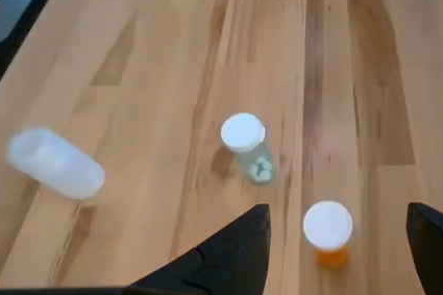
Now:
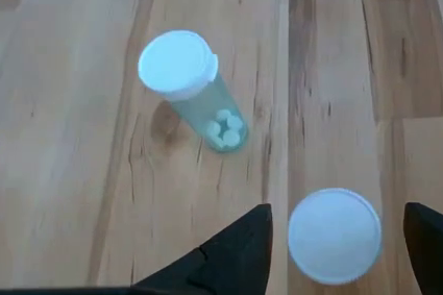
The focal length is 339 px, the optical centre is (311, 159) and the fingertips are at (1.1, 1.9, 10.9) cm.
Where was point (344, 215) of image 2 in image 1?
[333, 223]
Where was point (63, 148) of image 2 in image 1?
[151, 179]
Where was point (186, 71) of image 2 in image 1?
[248, 137]
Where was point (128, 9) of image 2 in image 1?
[195, 89]
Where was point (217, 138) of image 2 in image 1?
[255, 175]
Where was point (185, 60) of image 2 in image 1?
[247, 131]
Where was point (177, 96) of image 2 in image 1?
[242, 150]
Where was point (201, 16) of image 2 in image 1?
[244, 95]
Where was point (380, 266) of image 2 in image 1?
[358, 259]
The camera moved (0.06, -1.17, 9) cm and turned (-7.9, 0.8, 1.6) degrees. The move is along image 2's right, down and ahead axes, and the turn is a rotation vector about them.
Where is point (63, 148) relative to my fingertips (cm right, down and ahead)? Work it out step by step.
Match in image 1: (151, 179)
Lens distortion: small
Without the rotation = (151, 179) rotated by (7.9, -0.8, -1.6) degrees = (145, 137)
Disparity in x = 145 - 63 = 82 px
Pixels from centre = 145 - 311 = -166 px
Depth = (focal length · move right - pixels from centre · move ahead) / disparity = (339 · 0.06 - (-166) · 9) / 82 = (20.34 - (-1494)) / 82 = 1514.34 / 82 = 18.5 cm
Right of the camera ≈ -13.8 cm
Down from the camera ≈ -0.6 cm
From the fingertips = (right, down, depth) - fingertips = (-13.8, -0.6, 18.5) - (1.1, 1.9, 10.9) = (-14.9, -2.5, 7.6) cm
Is that point where the fingertips would close? no
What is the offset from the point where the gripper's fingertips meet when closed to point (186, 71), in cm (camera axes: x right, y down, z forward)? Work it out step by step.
Match in image 1: (248, 137)
Lens distortion: small
Without the rotation = (248, 137) rotated by (7.9, -0.8, -1.6) degrees = (241, 91)
Disparity in x = 241 - 186 = 55 px
Pixels from centre = 241 - 311 = -70 px
Depth = (focal length · move right - pixels from centre · move ahead) / disparity = (339 · 0.06 - (-70) · 9) / 55 = (20.34 - (-630)) / 55 = 650.34 / 55 = 11.8 cm
Right of the camera = (x - centre x) · depth / focal length = (186 - 311) · 11.8 / 339 = -4.4 cm
Down from the camera = (y - centre y) · depth / focal length = (71 - 159) · 11.8 / 339 = -3.1 cm
From the fingertips = (right, down, depth) - fingertips = (-4.4, -3.1, 11.8) - (1.1, 1.9, 10.9) = (-5.5, -5.0, 0.9) cm
Is that point where the fingertips would close? no
